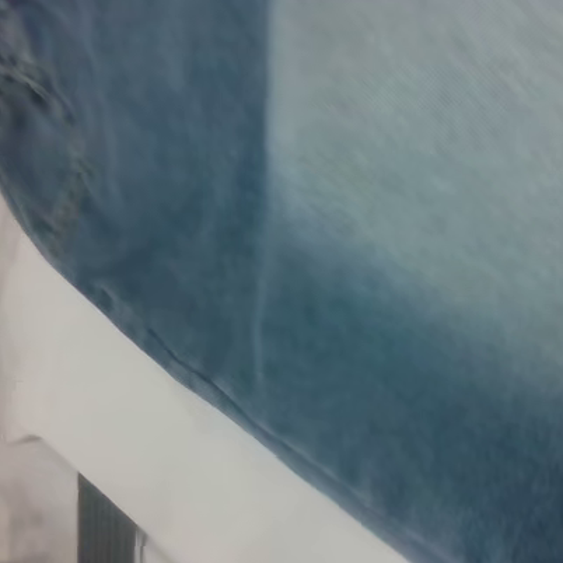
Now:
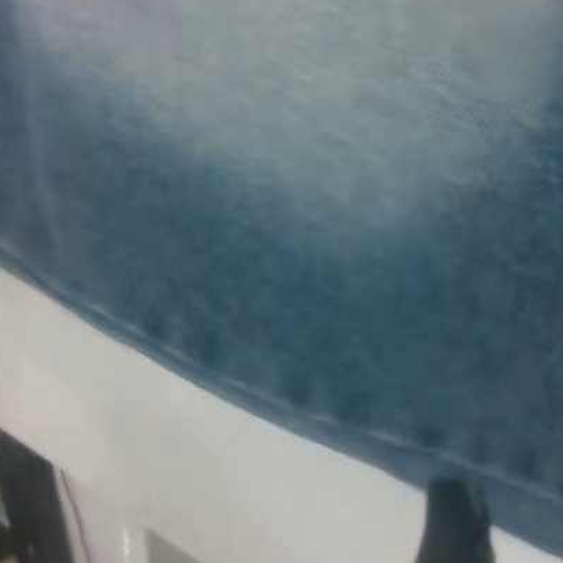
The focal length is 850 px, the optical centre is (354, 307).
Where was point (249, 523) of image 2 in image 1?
out of view
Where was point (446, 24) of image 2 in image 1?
out of view
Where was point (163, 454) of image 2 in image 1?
out of view
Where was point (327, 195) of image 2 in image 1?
[544, 352]
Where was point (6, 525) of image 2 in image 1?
out of view
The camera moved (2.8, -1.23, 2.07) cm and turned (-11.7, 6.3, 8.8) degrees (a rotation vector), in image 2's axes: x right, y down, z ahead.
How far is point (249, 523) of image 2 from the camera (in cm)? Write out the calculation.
In image 1: out of view, so can't triangulate
Estimated depth ≈ 26.2 cm
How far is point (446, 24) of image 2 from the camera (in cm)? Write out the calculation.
In image 1: out of view, so can't triangulate
Estimated depth ≈ 16.5 cm
